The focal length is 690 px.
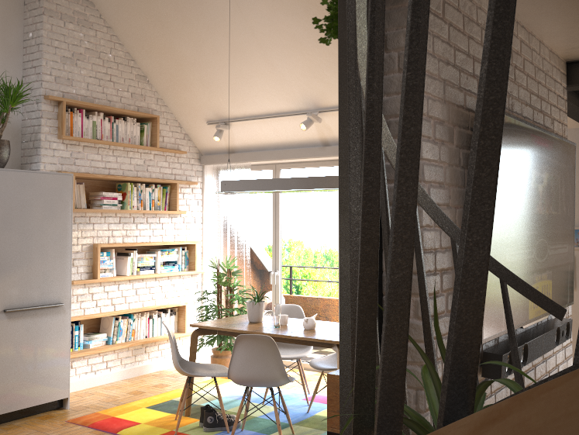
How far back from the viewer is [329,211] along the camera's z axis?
7.37 meters

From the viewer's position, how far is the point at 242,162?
7.68 meters

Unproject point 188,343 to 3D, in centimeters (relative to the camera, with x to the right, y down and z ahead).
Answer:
(-114, 143, 783)

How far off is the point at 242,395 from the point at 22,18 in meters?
4.06

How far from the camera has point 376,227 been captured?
1277mm

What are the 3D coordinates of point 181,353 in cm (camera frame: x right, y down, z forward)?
(-121, 152, 773)

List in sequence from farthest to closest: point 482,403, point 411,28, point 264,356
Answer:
point 264,356 → point 482,403 → point 411,28

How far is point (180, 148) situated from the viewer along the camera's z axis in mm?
7716

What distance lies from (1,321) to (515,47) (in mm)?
4233

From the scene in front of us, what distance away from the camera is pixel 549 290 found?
10.5 ft

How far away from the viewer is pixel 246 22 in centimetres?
614

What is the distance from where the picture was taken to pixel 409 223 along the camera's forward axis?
3.54 ft

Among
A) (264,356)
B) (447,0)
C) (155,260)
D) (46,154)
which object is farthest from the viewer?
(155,260)

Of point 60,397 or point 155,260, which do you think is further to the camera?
point 155,260

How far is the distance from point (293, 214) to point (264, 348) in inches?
120

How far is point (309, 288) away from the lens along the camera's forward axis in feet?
24.6

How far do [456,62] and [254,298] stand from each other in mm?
3607

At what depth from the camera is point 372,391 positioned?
1327 mm

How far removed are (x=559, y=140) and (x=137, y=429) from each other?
3.68m

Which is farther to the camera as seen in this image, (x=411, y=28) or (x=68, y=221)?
(x=68, y=221)

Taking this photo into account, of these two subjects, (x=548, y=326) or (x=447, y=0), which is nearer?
(x=447, y=0)

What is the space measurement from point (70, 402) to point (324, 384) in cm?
240

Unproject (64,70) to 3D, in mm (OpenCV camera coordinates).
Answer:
(-2124, -1391, 6376)
